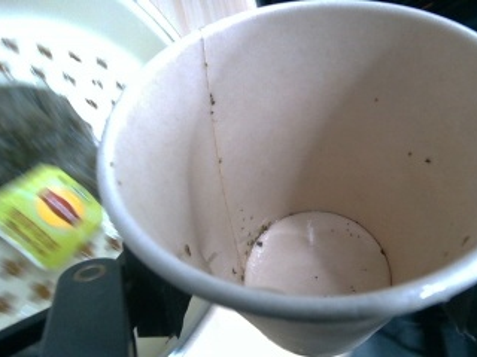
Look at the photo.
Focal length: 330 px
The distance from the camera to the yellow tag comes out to 0.105 meters.
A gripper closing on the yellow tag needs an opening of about 0.034 meters.
